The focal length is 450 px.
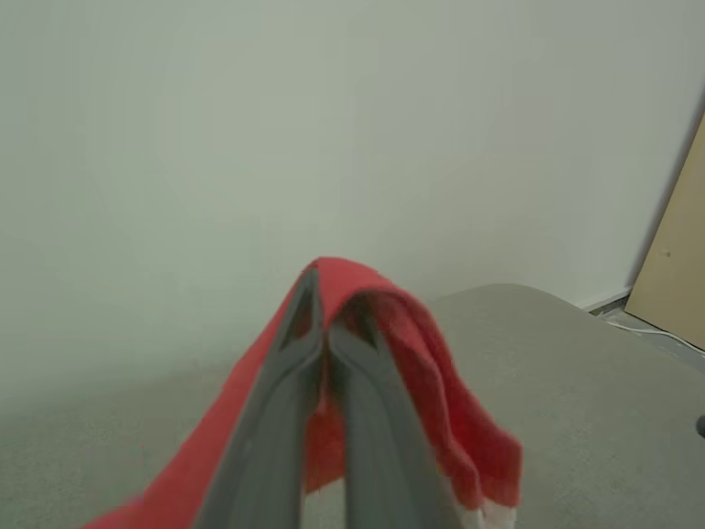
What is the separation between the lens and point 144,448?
12.86 inches

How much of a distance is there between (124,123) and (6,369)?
0.271 metres

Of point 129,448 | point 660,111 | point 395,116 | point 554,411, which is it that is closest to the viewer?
point 129,448

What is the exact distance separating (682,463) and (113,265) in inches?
22.22

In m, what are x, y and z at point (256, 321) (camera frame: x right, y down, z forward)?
(-0.126, 0.074, 0.560)

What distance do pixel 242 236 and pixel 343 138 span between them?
17.3 cm

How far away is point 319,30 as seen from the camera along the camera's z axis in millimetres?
479

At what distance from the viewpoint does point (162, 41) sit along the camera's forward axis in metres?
0.394

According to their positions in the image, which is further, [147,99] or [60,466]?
[147,99]

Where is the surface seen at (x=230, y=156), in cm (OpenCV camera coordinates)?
(-13.3, -11.8, 46.9)

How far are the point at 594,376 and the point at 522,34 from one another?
48.3 centimetres

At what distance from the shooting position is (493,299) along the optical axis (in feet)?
2.205

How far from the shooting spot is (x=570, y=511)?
32.9 cm

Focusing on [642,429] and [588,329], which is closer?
[642,429]

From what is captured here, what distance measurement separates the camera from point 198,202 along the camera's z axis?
465 millimetres

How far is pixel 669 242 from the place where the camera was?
1086 mm

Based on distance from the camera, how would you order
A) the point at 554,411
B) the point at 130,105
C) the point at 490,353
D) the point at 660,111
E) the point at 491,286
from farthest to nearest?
1. the point at 660,111
2. the point at 491,286
3. the point at 490,353
4. the point at 554,411
5. the point at 130,105

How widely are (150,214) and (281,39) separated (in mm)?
230

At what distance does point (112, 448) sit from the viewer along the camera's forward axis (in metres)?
0.324

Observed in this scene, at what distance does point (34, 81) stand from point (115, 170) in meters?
0.097

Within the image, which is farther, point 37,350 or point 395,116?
point 395,116

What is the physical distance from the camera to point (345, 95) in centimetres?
52.4

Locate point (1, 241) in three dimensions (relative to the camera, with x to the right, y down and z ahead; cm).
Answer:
(-31.8, -2.1, 36.7)
